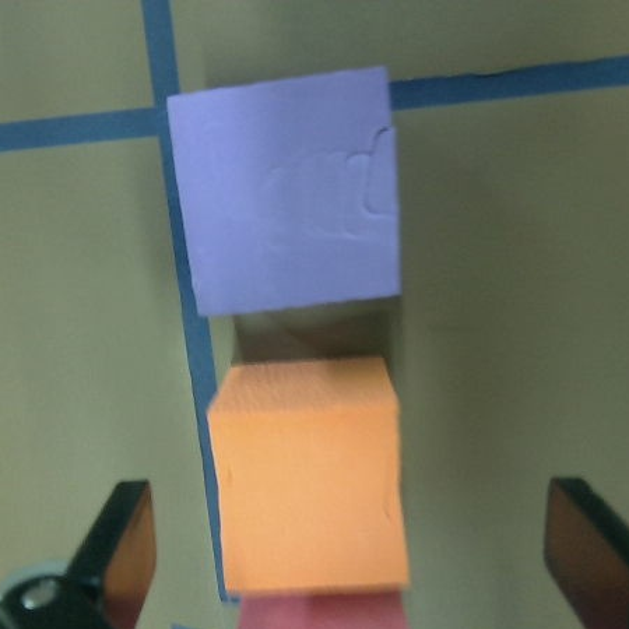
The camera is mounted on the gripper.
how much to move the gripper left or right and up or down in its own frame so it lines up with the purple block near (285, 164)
Left: 17 mm and up: 79 mm
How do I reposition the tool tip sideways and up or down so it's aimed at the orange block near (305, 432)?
Left: 11 mm and up: 0 mm
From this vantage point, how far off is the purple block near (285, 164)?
Around 178 mm
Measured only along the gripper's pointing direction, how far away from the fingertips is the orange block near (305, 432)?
Around 40 mm
